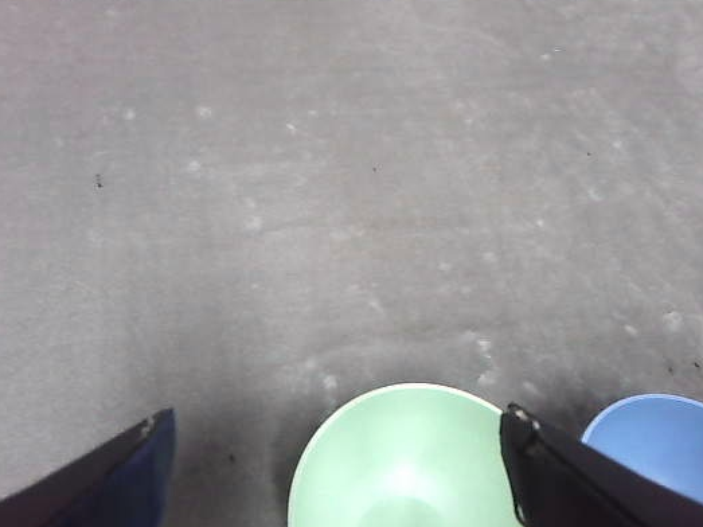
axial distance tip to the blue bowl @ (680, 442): 21.8 cm
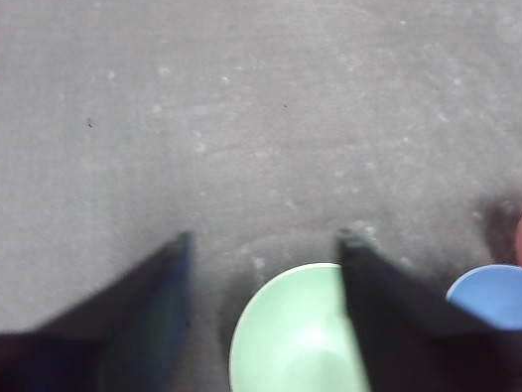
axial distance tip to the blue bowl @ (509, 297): 20.9 cm
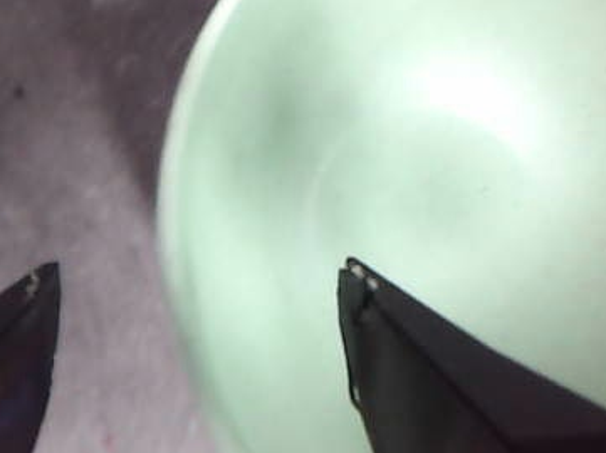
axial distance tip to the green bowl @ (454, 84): 9.8 cm
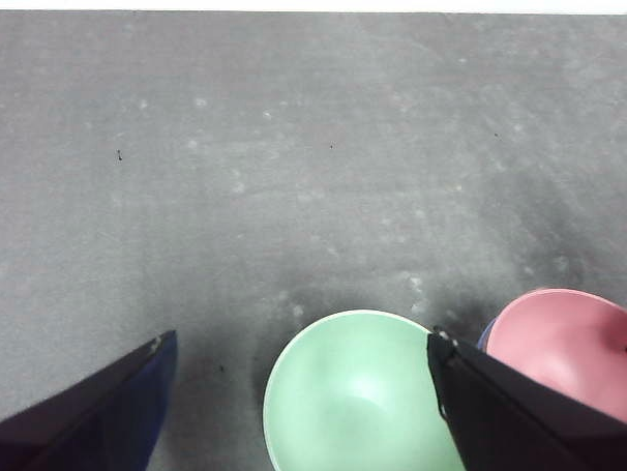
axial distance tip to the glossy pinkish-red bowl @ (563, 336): 22.1 cm
